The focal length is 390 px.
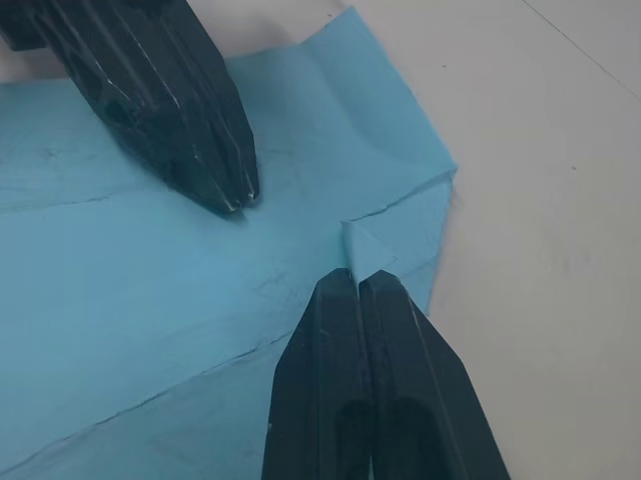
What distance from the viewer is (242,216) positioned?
0.350 ft

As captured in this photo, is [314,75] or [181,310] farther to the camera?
[314,75]

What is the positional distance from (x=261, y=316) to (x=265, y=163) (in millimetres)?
46

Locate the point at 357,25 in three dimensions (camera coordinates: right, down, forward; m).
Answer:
(0.014, -0.080, 0.147)

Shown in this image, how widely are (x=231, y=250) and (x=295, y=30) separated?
95 mm

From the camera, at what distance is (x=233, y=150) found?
0.323 feet

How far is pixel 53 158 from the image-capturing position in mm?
101

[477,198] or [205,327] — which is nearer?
[205,327]

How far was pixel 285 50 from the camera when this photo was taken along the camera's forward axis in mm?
141

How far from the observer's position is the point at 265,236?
0.11 metres

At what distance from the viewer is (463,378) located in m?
0.06

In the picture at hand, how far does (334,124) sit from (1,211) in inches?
3.77

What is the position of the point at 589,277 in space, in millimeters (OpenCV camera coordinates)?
(88, 13, 127)

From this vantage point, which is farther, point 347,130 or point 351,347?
point 347,130

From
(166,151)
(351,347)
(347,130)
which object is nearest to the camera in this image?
(351,347)

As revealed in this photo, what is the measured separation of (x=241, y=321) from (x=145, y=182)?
46 millimetres

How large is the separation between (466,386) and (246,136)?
78 mm

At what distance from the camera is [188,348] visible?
3.42 inches

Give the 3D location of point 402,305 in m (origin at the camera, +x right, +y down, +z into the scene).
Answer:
(0.016, 0.013, 0.076)

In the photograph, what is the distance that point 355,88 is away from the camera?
13.9 centimetres

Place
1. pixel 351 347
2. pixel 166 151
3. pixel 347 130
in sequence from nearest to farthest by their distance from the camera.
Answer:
pixel 351 347
pixel 166 151
pixel 347 130

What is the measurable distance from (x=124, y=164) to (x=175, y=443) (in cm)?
7.0

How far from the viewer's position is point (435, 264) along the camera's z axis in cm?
10.9
